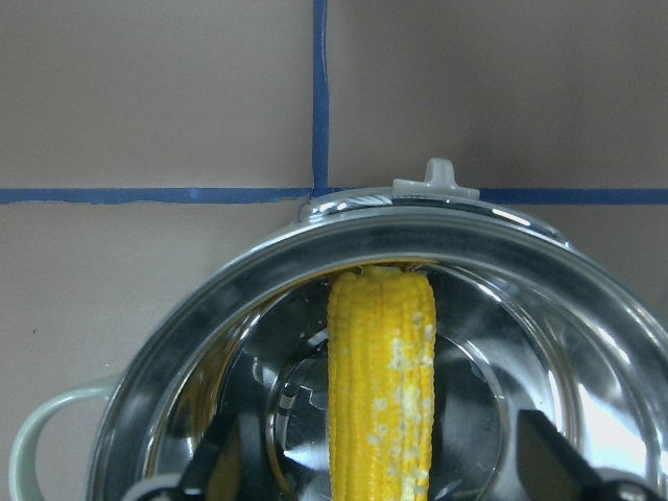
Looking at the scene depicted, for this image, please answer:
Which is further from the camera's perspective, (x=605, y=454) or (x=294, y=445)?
(x=294, y=445)

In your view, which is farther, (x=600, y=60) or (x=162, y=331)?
(x=600, y=60)

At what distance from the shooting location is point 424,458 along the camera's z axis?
0.217 meters

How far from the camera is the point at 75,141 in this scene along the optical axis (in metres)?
0.297

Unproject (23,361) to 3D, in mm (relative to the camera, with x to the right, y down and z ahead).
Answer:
(-200, 71, 305)

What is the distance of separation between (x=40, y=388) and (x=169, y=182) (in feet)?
0.513

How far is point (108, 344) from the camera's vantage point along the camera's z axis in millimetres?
304

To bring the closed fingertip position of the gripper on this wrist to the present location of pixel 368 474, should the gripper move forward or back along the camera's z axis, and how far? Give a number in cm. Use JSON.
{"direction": "forward", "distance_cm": 5.1}

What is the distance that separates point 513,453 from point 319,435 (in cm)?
10.8

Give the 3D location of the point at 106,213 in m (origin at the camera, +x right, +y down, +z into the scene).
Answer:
(-0.144, -0.022, 0.299)

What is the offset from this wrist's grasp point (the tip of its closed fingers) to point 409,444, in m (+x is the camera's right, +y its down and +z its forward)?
(0.019, 0.026, 0.050)

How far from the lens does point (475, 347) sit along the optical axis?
0.262 metres

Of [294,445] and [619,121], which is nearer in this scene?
[294,445]

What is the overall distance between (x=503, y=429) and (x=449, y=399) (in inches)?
1.34

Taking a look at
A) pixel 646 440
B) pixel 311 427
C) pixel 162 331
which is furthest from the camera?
pixel 311 427

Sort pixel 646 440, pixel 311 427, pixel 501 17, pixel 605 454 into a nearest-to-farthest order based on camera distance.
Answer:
1. pixel 646 440
2. pixel 605 454
3. pixel 311 427
4. pixel 501 17

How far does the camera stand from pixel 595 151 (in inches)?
11.56

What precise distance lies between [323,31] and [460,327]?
191 millimetres

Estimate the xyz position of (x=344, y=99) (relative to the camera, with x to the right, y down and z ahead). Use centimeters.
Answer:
(0.4, -9.1, 29.3)

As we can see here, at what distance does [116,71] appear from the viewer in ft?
0.963

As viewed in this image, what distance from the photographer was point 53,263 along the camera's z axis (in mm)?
301

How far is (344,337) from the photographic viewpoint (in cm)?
21.2

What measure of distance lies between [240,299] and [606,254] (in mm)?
237

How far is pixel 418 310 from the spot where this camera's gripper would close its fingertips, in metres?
0.063

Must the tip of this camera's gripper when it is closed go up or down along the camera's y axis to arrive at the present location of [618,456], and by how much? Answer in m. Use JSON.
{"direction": "down", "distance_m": 0.032}

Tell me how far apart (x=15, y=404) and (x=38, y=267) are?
90mm

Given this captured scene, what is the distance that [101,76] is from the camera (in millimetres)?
294
